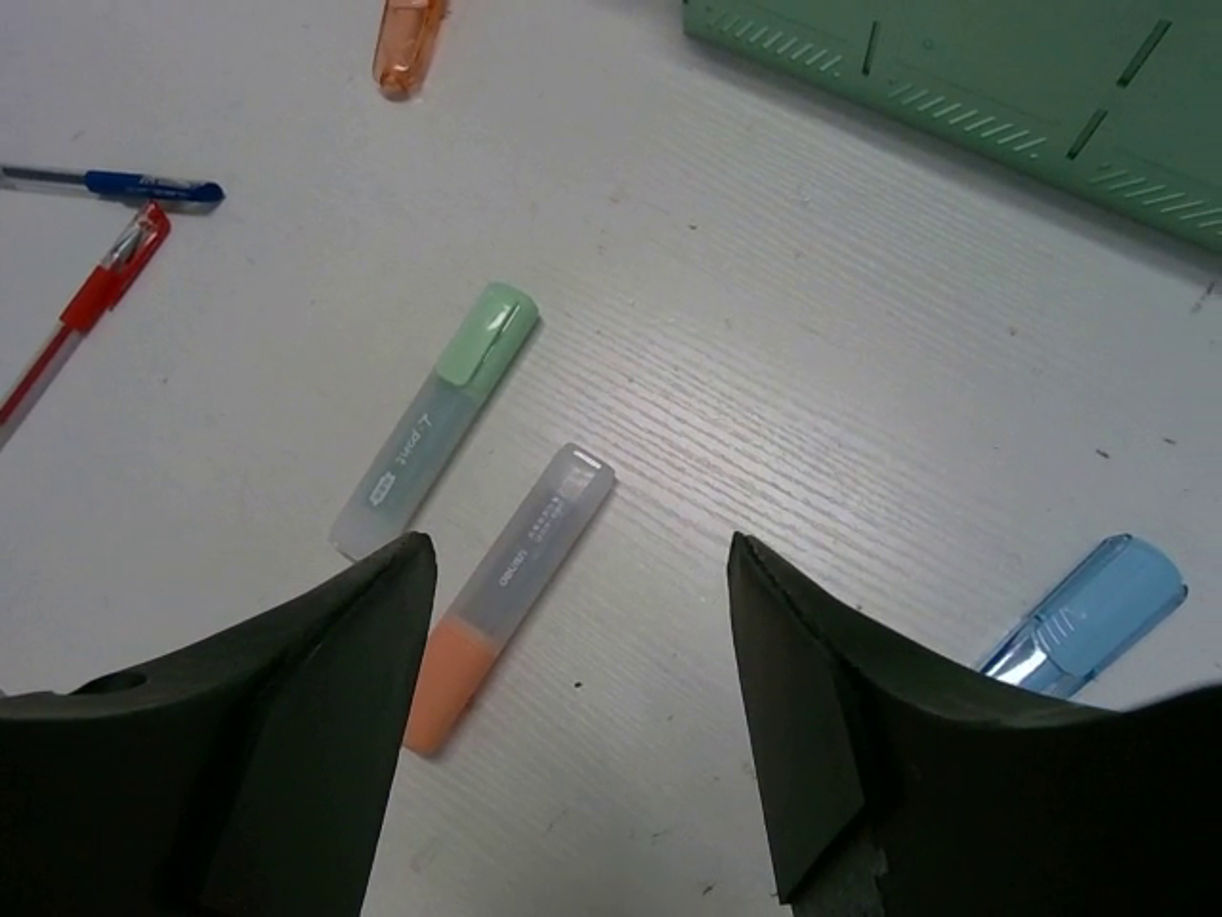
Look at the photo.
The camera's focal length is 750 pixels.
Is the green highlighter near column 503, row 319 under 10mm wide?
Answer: No.
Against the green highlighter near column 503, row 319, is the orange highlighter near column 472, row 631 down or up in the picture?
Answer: down
